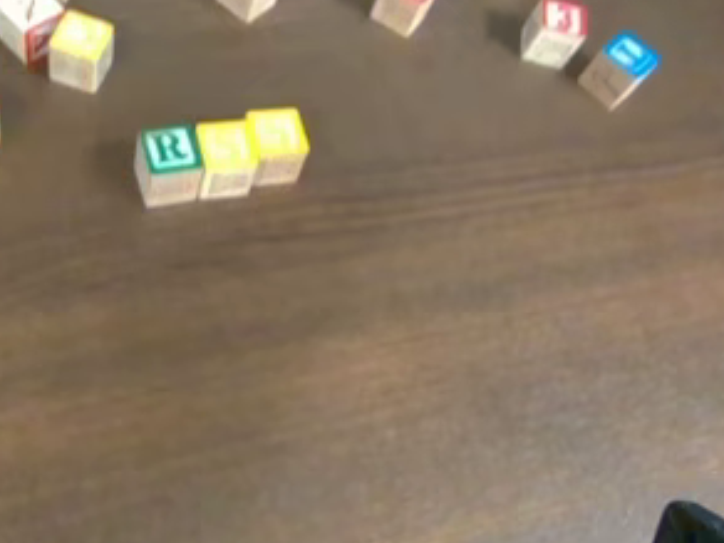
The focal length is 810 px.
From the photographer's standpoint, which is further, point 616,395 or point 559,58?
point 559,58

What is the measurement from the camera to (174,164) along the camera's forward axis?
1.374ft

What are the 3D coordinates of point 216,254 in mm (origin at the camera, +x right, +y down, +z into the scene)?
(-80, -10, 435)

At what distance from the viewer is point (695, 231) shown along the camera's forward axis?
1.801ft

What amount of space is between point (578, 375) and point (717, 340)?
96 mm

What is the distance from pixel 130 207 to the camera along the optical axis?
1.418 feet

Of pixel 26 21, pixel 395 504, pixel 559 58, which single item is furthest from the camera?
pixel 559 58

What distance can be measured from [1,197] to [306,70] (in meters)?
0.21

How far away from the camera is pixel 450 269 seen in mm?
479

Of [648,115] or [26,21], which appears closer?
[26,21]

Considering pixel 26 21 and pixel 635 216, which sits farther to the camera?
pixel 635 216

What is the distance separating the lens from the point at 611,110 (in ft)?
1.91

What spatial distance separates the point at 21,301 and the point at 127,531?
0.13 meters

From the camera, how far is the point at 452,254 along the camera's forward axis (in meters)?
0.48

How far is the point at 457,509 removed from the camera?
1.344 feet

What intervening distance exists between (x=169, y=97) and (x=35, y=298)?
15.6 centimetres

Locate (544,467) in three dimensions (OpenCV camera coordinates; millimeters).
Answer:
(90, 100, 436)

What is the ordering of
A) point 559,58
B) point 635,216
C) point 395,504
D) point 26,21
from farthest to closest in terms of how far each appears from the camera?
point 559,58 → point 635,216 → point 26,21 → point 395,504

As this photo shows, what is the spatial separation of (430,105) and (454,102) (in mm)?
17

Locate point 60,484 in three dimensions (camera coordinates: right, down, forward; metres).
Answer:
(-0.139, 0.099, 0.351)

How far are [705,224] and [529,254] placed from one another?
5.04 inches

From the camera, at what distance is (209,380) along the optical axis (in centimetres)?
39.9

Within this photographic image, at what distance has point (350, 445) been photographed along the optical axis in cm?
40.7
